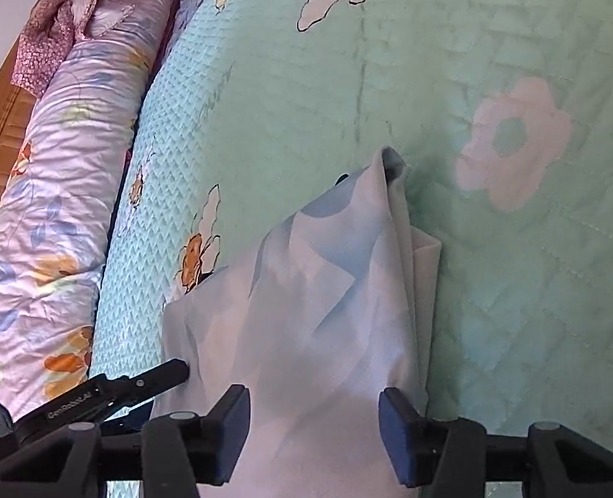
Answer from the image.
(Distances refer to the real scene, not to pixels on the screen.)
[request] Now find how far the point at (208, 395) is from the point at (169, 44).
[reply] 42.7 in.
[request] Is the point at (532, 412) more in the foreground than the point at (451, 168)? (yes/no)
[reply] Yes.
[request] I want the one farther from the camera, the point at (393, 261) or the point at (208, 395).
[reply] The point at (208, 395).
[request] the depth at the point at (324, 71)?
[reply] 13.0 in.
[request] what's the real distance the point at (393, 261) to the point at (324, 71)
[reply] 8.2 in.
[request] If I'm looking through this camera, how far away is the point at (169, 44)?
[reply] 43.9 in.
